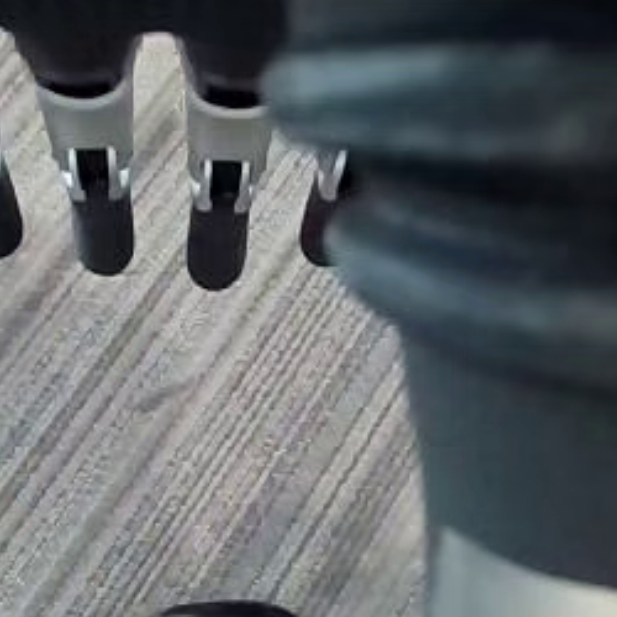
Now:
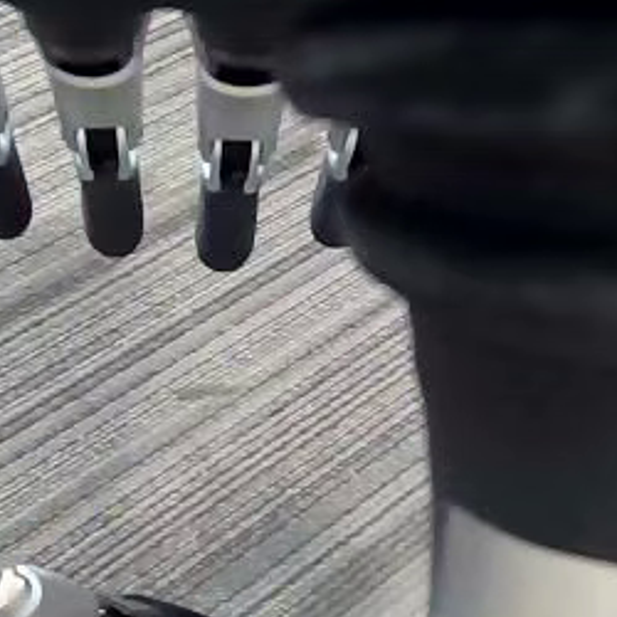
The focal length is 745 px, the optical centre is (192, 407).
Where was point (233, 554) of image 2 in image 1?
[247, 532]
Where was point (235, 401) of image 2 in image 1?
[194, 392]
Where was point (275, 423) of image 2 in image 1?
[238, 397]
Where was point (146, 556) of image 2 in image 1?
[170, 567]
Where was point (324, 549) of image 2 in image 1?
[328, 493]
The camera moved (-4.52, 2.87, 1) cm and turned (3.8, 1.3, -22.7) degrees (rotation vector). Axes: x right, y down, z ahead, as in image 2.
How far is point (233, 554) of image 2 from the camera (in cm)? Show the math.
In image 1: (247, 532)
Lens distortion: small
Without the rotation = (247, 532) rotated by (-3.8, -1.3, 22.7) degrees = (168, 591)
Disparity in x = 168 - 233 = -65 px
Pixels from centre = 168 - 192 = -24 px
Depth = (focal length * move right - pixels from centre * move ahead) / disparity = (745 * (-4.52) - (-24) * 1) / (-65) = (-3367.4 - (-24)) / (-65) = -3343.4 / (-65) = 51.4 cm
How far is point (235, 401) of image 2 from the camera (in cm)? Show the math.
In image 1: (194, 392)
Lens distortion: small
Without the rotation = (194, 392) rotated by (-3.8, -1.3, 22.7) degrees = (173, 439)
Disparity in x = 173 - 235 = -62 px
Pixels from centre = 173 - 192 = -19 px
Depth = (focal length * move right - pixels from centre * move ahead) / disparity = (745 * (-4.52) - (-19) * 1) / (-62) = (-3367.4 - (-19)) / (-62) = -3348.4 / (-62) = 54.0 cm
